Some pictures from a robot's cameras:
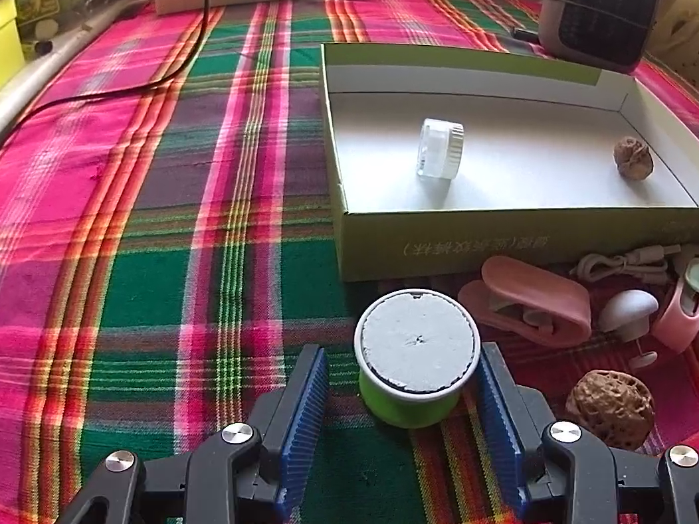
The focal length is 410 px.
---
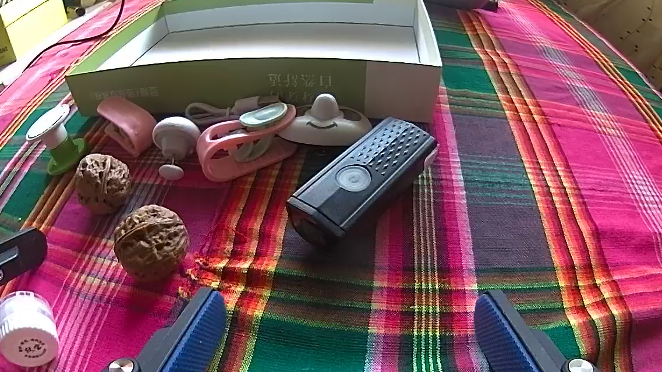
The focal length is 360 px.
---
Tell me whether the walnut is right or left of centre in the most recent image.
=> left
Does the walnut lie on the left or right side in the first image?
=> right
